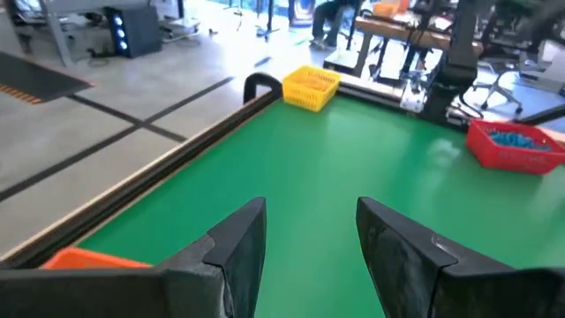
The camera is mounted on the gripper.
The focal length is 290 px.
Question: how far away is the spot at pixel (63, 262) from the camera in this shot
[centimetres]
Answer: approximately 25.4 cm

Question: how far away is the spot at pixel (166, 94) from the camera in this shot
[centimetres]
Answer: approximately 244.4 cm

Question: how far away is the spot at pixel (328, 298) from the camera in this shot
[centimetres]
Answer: approximately 30.9 cm

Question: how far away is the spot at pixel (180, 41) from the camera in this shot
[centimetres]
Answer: approximately 364.4 cm

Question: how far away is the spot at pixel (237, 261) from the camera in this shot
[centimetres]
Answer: approximately 6.6 cm

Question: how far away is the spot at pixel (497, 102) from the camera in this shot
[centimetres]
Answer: approximately 272.6 cm

